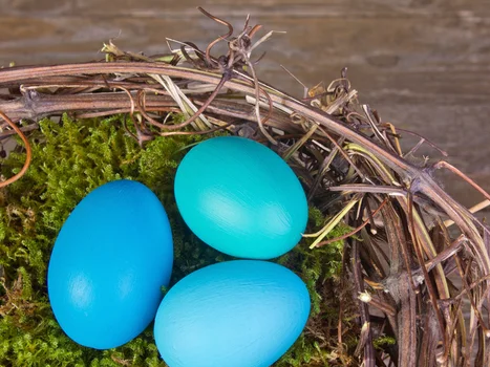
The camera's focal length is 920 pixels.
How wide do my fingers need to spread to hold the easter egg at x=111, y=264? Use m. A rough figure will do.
0.04 meters or so.
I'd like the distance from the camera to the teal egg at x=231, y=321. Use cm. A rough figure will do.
It's about 31 centimeters away.
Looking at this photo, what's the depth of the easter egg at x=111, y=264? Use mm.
Roughly 311 millimeters from the viewpoint.
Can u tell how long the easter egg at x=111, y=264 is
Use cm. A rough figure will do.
6 centimeters.
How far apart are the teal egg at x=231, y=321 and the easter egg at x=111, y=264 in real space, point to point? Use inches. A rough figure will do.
2 inches or so.
